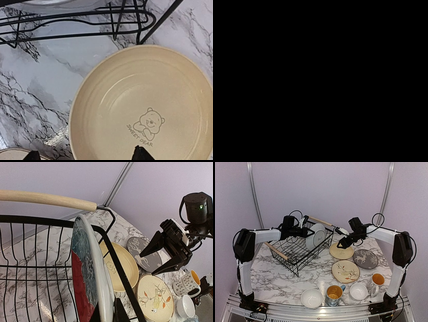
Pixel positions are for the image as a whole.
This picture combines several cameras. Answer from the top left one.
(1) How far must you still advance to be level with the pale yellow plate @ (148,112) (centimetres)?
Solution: I'd say 10.6 centimetres.
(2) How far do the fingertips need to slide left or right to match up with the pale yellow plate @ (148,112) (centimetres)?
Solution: From here, 8.3 centimetres right.
